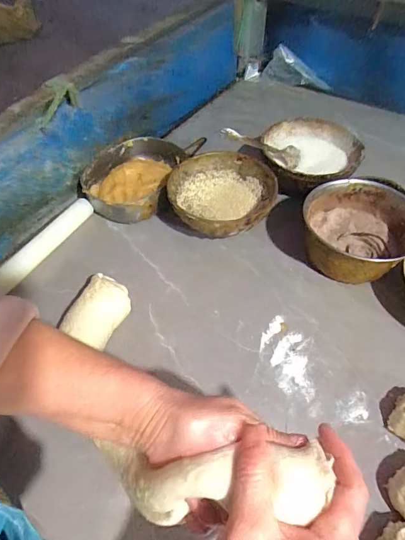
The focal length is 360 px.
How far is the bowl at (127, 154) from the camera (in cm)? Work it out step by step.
Edges: (154, 137), (106, 219)
True size ≈ 15.7 cm
Size in pixels = √((154 − 106)² + (219 − 137)²) = 95 px
Distance = focal length × true size ÷ size in pixels = 360 × 15.7 ÷ 95 = 59.5 cm
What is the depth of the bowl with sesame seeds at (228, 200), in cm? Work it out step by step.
Edges: (166, 191), (278, 191)
True size ≈ 16.9 cm
Size in pixels = 278 − 166 = 112 px
Distance = focal length × true size ÷ size in pixels = 360 × 16.9 ÷ 112 = 54.3 cm
